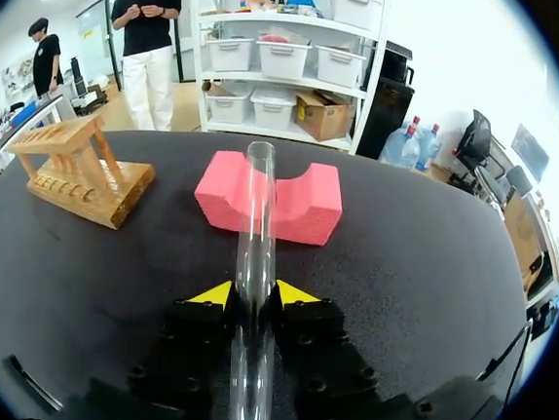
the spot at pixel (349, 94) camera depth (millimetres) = 1091
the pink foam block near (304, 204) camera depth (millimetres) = 121
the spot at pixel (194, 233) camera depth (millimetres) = 138
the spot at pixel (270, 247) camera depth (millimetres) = 108
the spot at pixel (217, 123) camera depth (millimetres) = 1401
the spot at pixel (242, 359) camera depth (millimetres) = 81
